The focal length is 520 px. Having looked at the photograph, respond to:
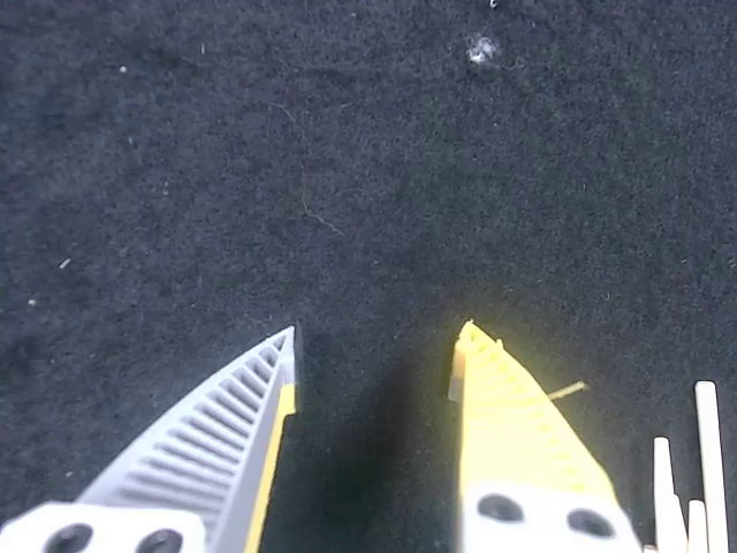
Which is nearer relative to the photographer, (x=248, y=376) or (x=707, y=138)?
(x=248, y=376)

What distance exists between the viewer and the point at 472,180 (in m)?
0.158

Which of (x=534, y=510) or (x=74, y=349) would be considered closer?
(x=534, y=510)

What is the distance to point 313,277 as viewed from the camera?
0.144 m

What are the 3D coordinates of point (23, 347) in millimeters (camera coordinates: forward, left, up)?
(123, 81, -16)

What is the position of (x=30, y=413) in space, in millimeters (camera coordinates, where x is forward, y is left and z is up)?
(124, 80, -32)

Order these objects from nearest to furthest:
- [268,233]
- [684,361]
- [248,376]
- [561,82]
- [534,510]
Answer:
[534,510]
[248,376]
[268,233]
[561,82]
[684,361]

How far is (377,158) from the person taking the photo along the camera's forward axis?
14.8 cm

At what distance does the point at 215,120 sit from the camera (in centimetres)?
13.4

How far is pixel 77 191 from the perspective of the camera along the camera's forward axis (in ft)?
0.411

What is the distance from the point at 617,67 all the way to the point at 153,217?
15.2 centimetres

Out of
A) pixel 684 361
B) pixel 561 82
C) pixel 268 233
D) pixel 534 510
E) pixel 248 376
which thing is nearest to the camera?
pixel 534 510

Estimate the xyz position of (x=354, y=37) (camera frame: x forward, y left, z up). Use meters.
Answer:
(0.144, 0.004, 0.066)

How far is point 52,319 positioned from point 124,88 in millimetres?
58

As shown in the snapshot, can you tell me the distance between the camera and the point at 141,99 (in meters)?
0.128

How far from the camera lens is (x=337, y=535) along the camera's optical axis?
150mm

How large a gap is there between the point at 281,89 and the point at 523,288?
0.308 feet

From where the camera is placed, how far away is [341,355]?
0.148m

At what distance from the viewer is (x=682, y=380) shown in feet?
0.611

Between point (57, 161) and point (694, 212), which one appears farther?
point (694, 212)

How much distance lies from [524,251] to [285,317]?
7.8cm

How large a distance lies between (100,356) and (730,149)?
0.216 metres

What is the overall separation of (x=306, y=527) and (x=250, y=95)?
0.119m
